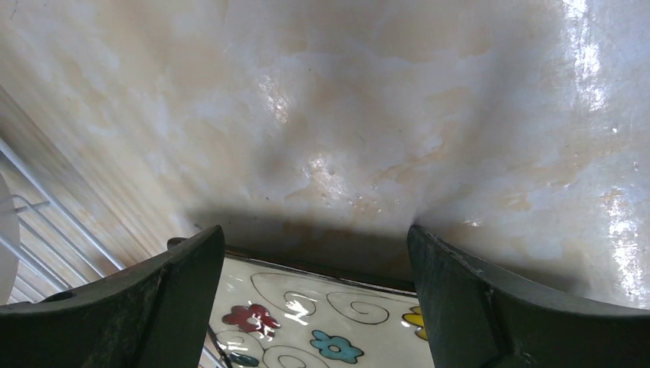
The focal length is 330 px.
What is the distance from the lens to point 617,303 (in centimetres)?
14.1

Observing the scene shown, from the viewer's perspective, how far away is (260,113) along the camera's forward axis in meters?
0.137

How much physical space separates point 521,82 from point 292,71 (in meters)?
0.076

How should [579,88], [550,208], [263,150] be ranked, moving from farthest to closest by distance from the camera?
[263,150], [550,208], [579,88]

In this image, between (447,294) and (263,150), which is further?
(263,150)

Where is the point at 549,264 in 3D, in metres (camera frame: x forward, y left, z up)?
(0.139, -0.095, -0.033)

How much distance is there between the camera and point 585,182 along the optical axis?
4.47 inches

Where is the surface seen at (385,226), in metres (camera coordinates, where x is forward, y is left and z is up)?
(0.154, -0.028, -0.019)

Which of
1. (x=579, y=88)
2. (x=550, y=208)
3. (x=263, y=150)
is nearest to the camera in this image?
(x=579, y=88)

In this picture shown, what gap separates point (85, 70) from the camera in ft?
0.495

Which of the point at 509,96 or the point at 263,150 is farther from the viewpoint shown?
the point at 263,150

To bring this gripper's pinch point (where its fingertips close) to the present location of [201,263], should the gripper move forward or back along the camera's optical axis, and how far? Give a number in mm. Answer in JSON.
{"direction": "back", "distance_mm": 32}

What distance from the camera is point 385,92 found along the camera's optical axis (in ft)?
0.380

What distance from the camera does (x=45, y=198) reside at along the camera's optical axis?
0.777ft

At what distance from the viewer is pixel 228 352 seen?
0.874ft

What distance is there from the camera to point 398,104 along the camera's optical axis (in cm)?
11.7

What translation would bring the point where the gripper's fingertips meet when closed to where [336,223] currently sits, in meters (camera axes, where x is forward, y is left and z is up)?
(0.014, -0.009, 0.002)

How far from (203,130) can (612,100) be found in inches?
5.95

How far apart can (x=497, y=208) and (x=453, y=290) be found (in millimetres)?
49

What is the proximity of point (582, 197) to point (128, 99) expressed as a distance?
19.3 centimetres

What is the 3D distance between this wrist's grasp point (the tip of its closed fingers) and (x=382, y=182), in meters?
0.037

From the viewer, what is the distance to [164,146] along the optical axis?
166 mm

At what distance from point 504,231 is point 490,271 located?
0.166 ft

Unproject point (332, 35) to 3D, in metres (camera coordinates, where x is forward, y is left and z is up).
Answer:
(0.110, -0.002, 0.050)

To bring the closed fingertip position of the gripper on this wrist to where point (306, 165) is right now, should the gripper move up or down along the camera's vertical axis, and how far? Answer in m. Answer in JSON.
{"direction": "up", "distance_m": 0.030}

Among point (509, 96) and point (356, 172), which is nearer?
point (509, 96)

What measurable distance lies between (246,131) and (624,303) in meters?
0.178
